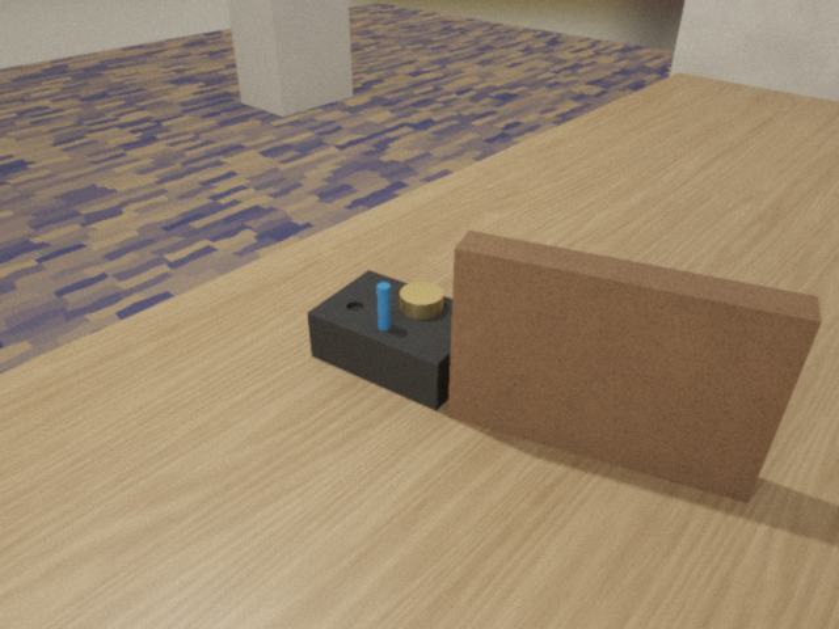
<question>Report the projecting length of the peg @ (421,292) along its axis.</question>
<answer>About 0.4 inches</answer>
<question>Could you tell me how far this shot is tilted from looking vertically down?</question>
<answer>About 56°</answer>
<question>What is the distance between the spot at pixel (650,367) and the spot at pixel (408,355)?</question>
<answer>About 4.9 inches</answer>
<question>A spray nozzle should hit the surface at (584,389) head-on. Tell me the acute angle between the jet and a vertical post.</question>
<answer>About 90°</answer>
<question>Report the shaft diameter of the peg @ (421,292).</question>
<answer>About 1.0 inches</answer>
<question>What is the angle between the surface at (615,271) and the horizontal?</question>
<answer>About 0°</answer>
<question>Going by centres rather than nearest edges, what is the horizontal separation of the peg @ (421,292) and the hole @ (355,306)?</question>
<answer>About 1.5 inches</answer>
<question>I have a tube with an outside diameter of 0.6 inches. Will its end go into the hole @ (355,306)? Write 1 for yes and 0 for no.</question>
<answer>0</answer>
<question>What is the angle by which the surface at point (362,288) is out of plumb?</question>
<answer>About 90°</answer>
